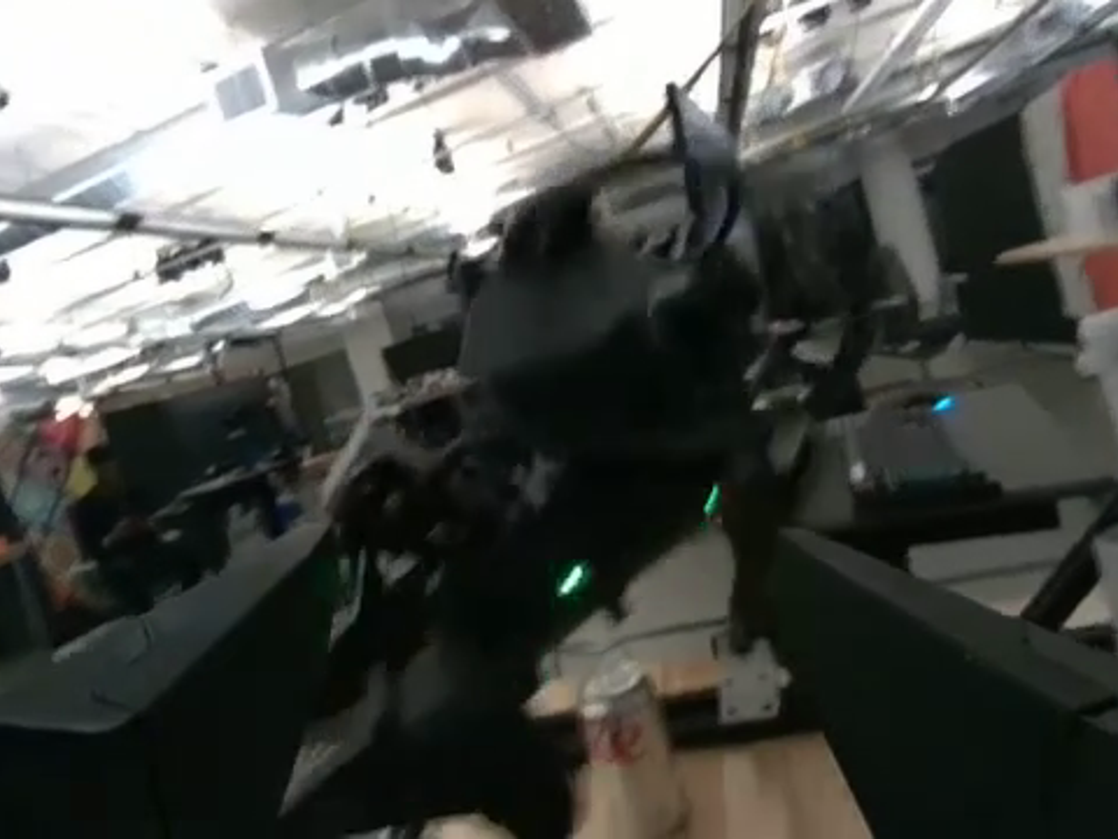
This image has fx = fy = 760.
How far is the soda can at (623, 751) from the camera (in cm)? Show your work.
True size ≈ 6.1 cm
Edges: (590, 760), (666, 740)
Size in pixels = √((666 − 590)² + (760 − 740)²) = 79 px
Distance from the camera = focal length × true size / size in pixels = 760 × 6.1 / 79 = 58.7 cm
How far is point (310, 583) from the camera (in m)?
0.094
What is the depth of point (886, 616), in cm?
8.0
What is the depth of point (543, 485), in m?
0.265
